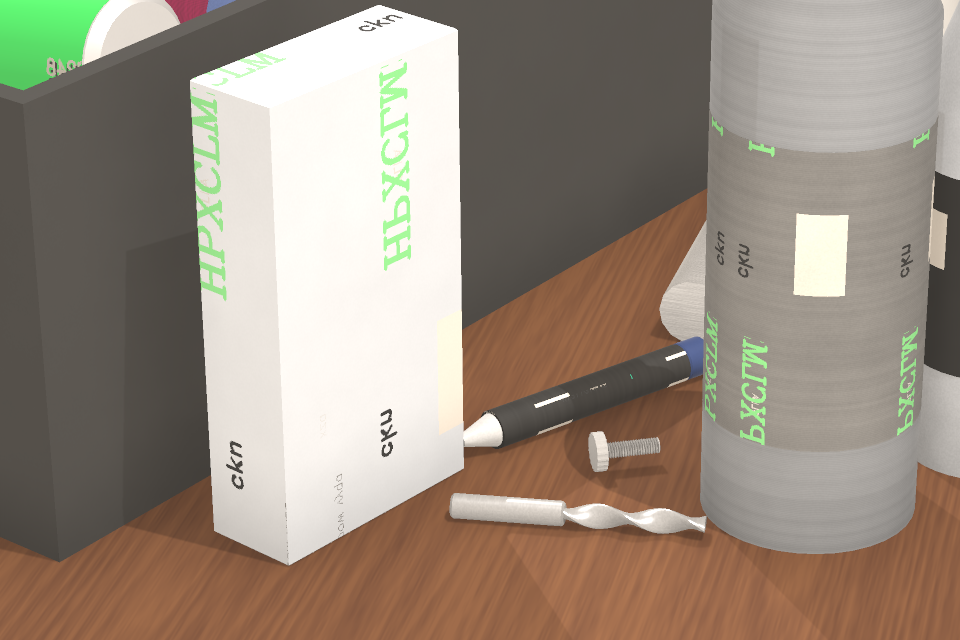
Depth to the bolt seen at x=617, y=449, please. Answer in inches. 44.6 inches
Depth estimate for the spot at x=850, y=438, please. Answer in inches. 41.8 inches
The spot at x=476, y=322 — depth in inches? 49.0 inches
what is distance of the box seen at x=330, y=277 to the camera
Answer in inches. 41.3 inches
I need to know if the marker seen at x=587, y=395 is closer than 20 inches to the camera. no
